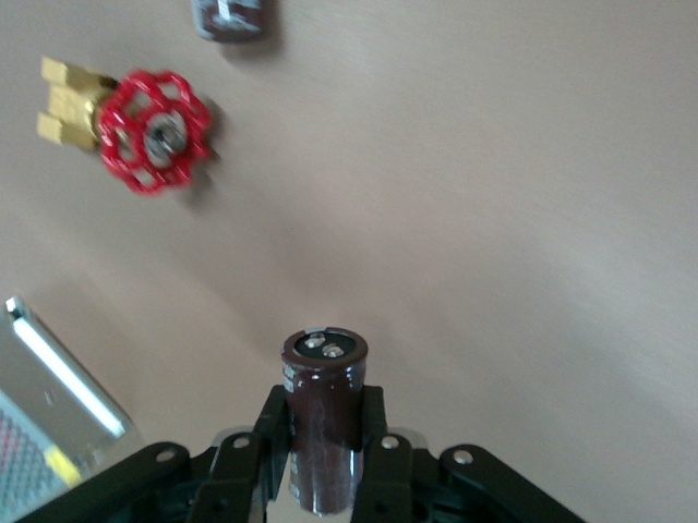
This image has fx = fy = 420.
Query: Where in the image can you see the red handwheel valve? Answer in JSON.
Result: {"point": [154, 131]}
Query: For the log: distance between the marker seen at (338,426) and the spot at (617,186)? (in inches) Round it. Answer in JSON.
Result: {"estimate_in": null}
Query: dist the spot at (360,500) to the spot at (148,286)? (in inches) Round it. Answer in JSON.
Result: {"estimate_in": 7}
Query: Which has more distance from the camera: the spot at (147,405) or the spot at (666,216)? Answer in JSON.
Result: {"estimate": "spot at (147,405)"}
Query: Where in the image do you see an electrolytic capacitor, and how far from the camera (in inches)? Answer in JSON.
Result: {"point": [324, 418], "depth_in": 6}
